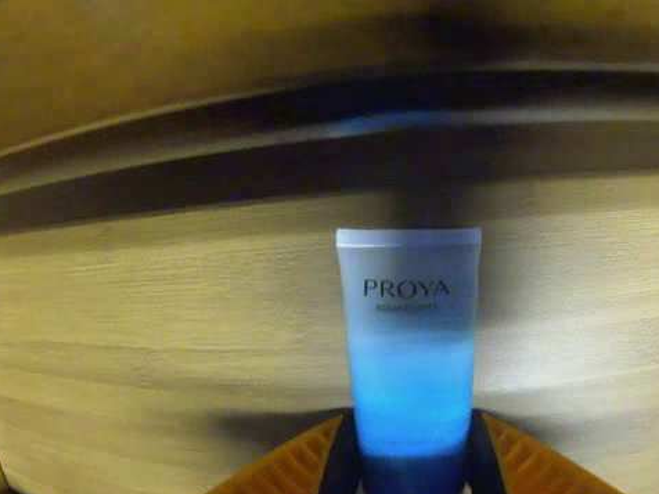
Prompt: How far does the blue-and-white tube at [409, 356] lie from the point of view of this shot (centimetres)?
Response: 11.3

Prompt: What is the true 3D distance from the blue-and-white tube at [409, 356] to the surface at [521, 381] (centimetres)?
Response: 5.2

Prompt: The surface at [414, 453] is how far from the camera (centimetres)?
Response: 11.8

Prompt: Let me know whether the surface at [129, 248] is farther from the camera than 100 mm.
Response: Yes.

